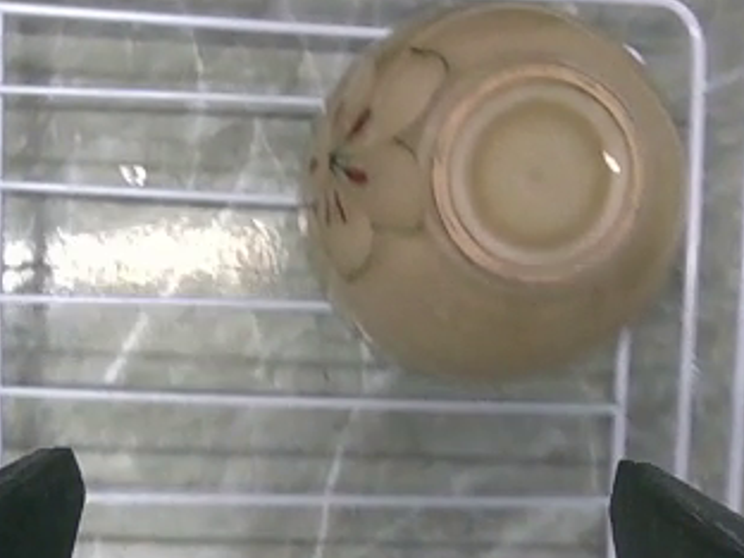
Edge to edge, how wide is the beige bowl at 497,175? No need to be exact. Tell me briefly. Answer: The beige bowl at 497,175 measures 10 centimeters across.
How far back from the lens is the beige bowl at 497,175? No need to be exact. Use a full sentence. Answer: The distance between the camera and the beige bowl at 497,175 comes out to 22 centimeters.
